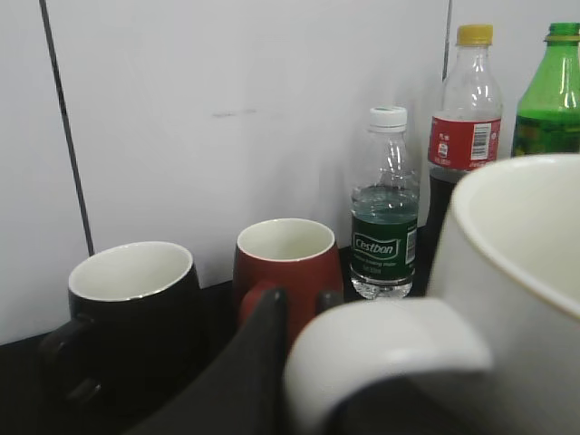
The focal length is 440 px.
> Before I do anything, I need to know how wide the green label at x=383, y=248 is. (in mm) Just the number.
49
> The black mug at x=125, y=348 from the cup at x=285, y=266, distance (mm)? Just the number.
104
